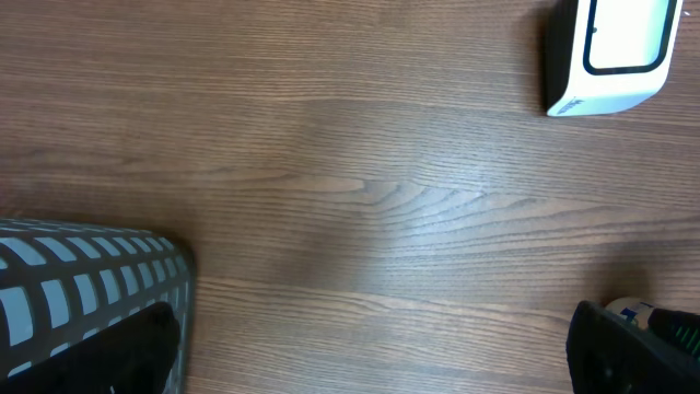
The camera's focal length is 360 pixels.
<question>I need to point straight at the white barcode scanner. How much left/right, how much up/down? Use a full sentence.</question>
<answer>Lining up the fingers on the white barcode scanner means moving them 229 mm to the right and 64 mm up.</answer>
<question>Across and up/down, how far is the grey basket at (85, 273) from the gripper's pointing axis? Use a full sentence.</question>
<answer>To line the gripper up with the grey basket at (85, 273) in its own frame, it should move 154 mm to the left and 58 mm down.</answer>
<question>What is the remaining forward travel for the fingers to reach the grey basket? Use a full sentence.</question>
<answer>In the gripper's forward direction, the gap from the tips to the grey basket measures 94 mm.</answer>
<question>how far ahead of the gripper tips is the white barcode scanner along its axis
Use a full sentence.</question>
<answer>The gripper's remaining advance to be level with the white barcode scanner is 271 mm.</answer>
